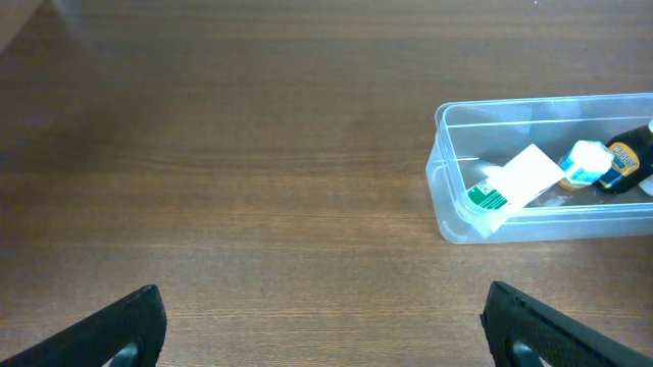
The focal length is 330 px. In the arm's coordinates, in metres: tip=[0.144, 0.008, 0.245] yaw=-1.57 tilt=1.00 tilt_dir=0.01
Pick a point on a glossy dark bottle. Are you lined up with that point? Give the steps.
Glossy dark bottle: pixel (631, 144)
Spot straight below the gripper: (327, 357)
Error right in the picture ≈ 0.328 m
Error up in the picture ≈ 0.203 m
Picture right, in the arm's axes = (cos(yaw), sin(yaw)) = (cos(-1.57), sin(-1.57)) = (0.001, -1.000)
Picture up, in the arm's axes = (-sin(yaw), cos(yaw)) = (1.000, 0.001)
Move = error right * picture right + error up * picture up = 0.328 * (0.001, -1.000) + 0.203 * (1.000, 0.001) = (0.203, -0.328) m
Target = tip + move = (0.144, 0.008) + (0.203, -0.328) = (0.347, -0.320) m
Length of the move = sqrt(0.203^2 + (-0.328)^2) = 0.386 m
Lined up (within 0.02 m)? 0.386 >= 0.02, so no
